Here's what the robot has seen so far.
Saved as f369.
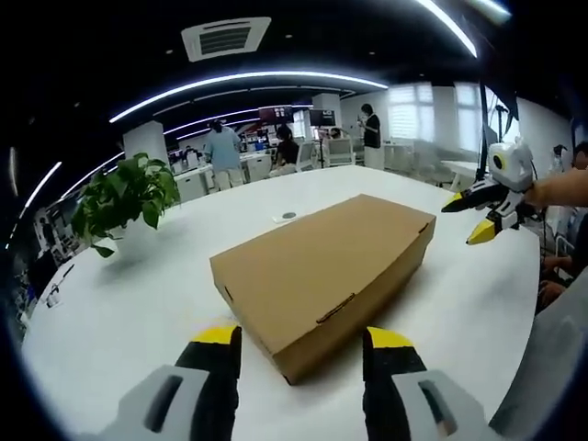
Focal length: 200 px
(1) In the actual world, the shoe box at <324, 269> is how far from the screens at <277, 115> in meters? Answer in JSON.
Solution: {"value_m": 3.31}
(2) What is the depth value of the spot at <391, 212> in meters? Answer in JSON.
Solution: {"value_m": 0.28}
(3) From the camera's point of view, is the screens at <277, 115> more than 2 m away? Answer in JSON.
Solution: {"value": true}
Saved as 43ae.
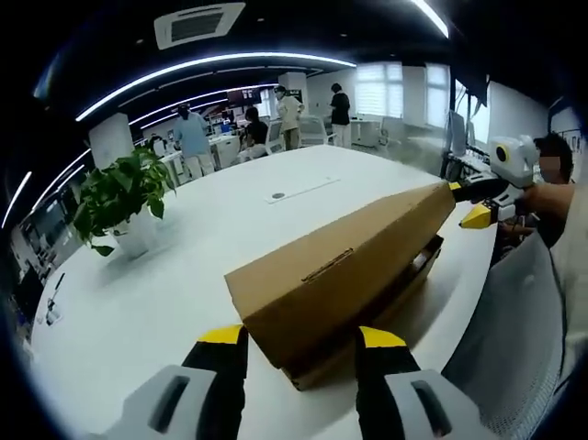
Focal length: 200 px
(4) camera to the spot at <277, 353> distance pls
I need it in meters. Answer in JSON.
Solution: {"value_m": 0.10}
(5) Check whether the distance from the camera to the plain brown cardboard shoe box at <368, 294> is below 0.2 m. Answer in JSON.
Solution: {"value": true}
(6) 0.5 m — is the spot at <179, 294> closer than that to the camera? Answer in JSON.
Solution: {"value": true}
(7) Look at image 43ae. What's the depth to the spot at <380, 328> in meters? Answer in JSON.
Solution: {"value_m": 0.24}
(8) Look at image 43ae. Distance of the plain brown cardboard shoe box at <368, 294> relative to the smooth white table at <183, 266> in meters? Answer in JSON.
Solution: {"value_m": 0.41}
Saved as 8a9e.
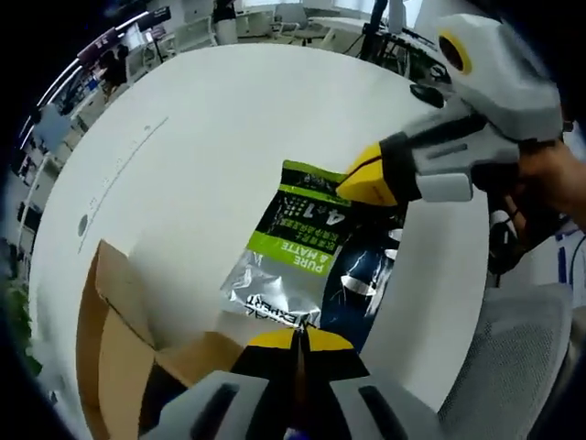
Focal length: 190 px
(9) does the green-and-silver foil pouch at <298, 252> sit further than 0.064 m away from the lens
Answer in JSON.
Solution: {"value": true}
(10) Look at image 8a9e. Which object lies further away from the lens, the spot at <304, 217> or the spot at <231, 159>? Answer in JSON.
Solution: {"value": "spot at <231, 159>"}
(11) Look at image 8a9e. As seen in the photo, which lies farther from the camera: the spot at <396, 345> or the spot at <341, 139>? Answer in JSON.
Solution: {"value": "spot at <341, 139>"}
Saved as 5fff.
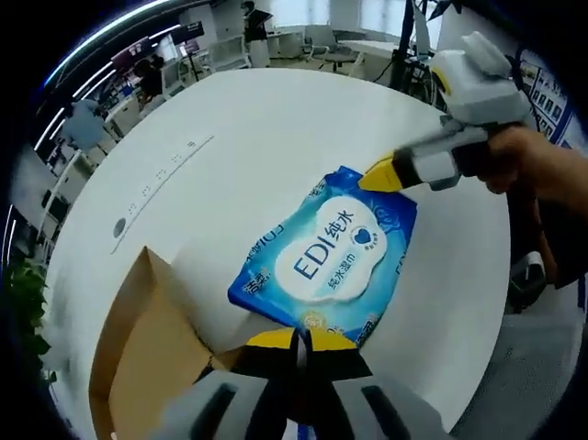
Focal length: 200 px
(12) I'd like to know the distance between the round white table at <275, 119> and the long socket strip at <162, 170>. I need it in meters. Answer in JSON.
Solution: {"value_m": 0.24}
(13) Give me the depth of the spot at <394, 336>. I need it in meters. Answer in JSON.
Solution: {"value_m": 0.16}
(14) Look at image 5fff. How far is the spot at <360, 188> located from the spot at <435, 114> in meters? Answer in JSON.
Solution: {"value_m": 0.42}
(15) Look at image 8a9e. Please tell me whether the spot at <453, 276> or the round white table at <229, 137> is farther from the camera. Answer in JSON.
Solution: {"value": "round white table at <229, 137>"}
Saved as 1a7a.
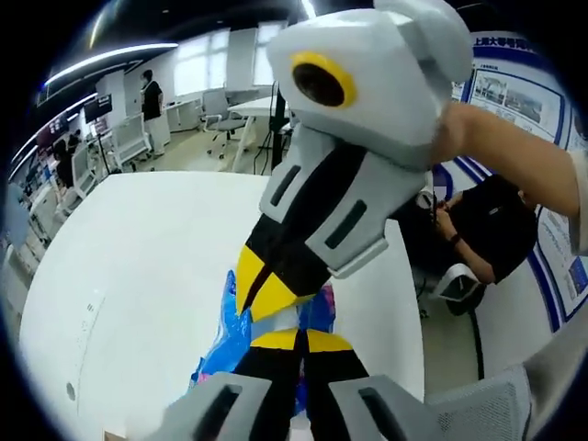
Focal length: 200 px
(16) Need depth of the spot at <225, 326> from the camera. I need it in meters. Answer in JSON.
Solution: {"value_m": 0.12}
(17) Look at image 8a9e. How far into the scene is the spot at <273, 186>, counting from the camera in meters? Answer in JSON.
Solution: {"value_m": 0.19}
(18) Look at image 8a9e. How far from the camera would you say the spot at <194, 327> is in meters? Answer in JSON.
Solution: {"value_m": 0.14}
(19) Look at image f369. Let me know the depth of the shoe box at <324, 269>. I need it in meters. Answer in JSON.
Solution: {"value_m": 0.18}
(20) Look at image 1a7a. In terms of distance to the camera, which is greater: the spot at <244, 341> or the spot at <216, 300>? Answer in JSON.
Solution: {"value": "spot at <216, 300>"}
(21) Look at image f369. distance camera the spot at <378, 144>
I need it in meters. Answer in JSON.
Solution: {"value_m": 2.97}
